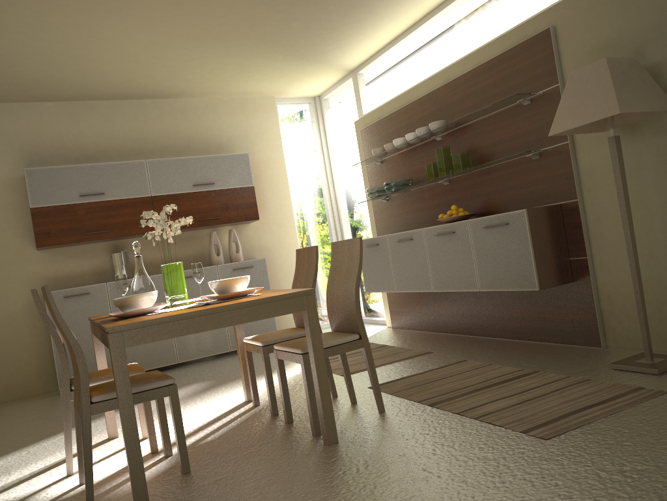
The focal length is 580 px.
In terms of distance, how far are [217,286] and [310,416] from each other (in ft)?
2.81

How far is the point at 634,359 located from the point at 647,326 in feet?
0.74

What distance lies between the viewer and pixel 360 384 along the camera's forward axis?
13.4 ft

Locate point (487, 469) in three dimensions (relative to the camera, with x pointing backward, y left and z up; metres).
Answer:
(-2.31, -0.62, -0.87)

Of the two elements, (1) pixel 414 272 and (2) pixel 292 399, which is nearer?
(2) pixel 292 399

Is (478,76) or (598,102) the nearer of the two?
(598,102)

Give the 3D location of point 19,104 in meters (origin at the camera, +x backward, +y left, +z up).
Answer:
(-5.98, 3.25, 1.51)

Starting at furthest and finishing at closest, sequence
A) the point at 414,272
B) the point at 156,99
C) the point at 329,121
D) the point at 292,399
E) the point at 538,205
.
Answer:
the point at 329,121 → the point at 156,99 → the point at 414,272 → the point at 538,205 → the point at 292,399

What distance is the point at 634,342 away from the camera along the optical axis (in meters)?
3.81

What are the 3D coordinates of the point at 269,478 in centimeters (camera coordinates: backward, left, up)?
(-259, 28, -102)

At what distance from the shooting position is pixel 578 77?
11.1 feet

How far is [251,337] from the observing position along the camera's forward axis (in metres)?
3.88

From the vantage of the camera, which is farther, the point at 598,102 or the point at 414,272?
the point at 414,272

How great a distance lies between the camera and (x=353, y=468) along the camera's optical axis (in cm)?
255

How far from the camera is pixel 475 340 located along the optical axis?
197 inches

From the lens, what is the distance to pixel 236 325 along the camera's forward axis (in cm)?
411

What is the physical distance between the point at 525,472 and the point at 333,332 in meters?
1.50

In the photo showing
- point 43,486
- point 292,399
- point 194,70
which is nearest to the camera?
point 43,486

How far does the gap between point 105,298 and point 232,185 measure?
1819mm

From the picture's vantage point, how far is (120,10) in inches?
171

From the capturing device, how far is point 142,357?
600 cm

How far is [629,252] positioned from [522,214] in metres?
0.80

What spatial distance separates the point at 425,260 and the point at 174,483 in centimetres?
304
